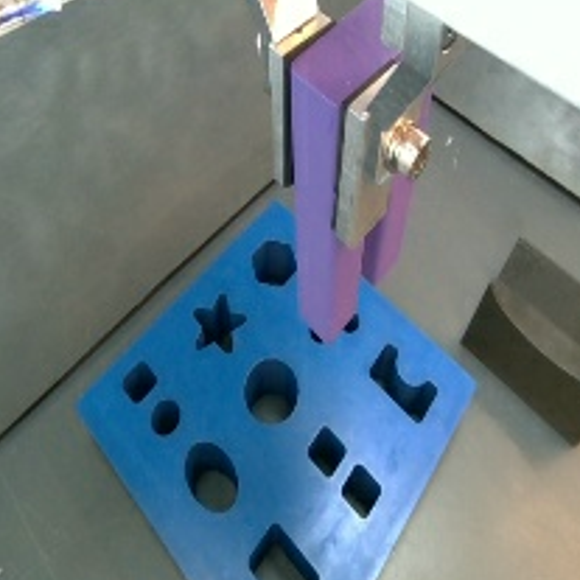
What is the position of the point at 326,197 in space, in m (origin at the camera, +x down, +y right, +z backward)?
(-0.022, 0.012, -0.140)

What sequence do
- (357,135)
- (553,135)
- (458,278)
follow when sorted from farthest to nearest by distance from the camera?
(553,135), (458,278), (357,135)

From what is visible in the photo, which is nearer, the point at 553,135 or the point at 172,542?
the point at 172,542

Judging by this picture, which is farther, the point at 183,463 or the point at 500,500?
the point at 500,500

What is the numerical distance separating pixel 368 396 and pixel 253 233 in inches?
6.29

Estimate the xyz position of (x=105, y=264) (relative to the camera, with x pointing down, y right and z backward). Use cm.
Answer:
(-1.8, -17.2, -41.1)

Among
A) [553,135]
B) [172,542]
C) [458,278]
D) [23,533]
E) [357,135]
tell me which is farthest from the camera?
[553,135]

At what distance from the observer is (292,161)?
5.81 inches

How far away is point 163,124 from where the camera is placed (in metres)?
0.407

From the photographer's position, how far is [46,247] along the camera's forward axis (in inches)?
14.51

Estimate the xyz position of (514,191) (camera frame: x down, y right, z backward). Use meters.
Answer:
(-0.091, 0.276, -0.528)

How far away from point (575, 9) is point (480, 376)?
39.3 centimetres

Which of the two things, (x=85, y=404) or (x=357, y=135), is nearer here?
(x=357, y=135)

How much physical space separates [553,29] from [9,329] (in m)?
0.411

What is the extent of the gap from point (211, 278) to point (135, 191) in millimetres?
96

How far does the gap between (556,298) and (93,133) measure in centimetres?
44.6

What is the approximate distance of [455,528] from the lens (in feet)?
1.167

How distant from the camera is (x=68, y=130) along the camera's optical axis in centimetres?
34.7

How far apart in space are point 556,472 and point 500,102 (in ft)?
1.153

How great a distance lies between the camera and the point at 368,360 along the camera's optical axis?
1.203 feet

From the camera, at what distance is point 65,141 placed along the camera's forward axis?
0.348 metres

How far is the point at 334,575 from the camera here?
0.295 metres

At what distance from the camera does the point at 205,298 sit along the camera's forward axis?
15.35 inches
